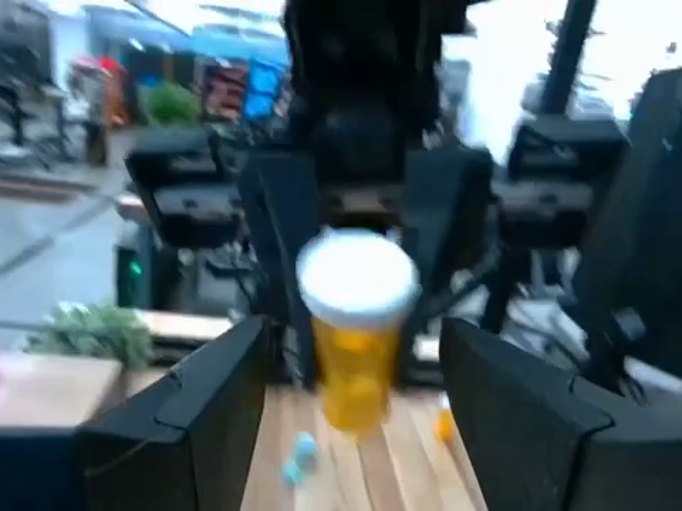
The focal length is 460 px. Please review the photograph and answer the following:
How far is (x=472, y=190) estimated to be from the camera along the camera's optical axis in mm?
181

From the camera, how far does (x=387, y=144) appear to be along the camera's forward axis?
0.625 feet

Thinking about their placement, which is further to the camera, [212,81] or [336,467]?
[212,81]

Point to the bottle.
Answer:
[353,341]

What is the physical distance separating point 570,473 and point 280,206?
0.425 feet

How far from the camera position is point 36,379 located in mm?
433

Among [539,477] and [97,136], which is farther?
[97,136]

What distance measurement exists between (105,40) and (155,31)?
57.7cm

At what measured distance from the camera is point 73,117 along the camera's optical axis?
472.2 centimetres

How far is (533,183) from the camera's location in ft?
0.62

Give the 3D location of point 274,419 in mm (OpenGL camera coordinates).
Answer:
(-95, -234, -651)

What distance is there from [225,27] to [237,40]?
0.512ft

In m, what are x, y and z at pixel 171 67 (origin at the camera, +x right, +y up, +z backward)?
(-1.680, 1.860, -4.467)

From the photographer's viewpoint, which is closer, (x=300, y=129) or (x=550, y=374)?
(x=550, y=374)

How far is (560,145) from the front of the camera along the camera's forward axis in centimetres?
18.5

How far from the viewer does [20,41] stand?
434.5 cm

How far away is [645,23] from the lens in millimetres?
3040

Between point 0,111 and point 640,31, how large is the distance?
5.70 meters
